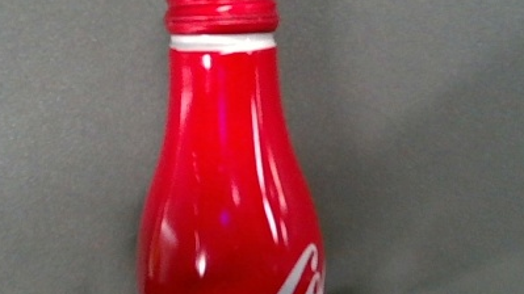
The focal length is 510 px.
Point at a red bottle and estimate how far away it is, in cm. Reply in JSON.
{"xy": [231, 251], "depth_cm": 12.0}
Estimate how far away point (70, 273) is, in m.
0.169
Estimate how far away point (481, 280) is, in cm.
16.8
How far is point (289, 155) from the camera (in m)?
0.131
